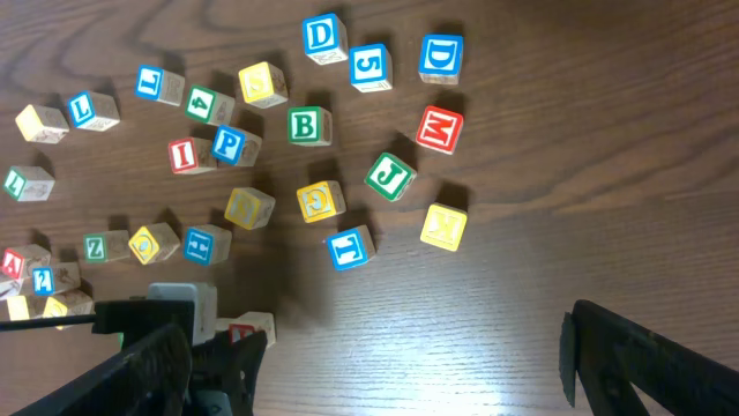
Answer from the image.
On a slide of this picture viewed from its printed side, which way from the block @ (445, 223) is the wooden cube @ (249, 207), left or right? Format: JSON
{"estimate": "left"}
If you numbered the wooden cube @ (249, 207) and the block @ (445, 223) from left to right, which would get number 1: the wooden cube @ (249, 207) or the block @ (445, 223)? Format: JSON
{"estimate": "the wooden cube"}
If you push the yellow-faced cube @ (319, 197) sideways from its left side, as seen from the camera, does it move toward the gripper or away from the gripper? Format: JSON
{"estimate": "toward the gripper"}
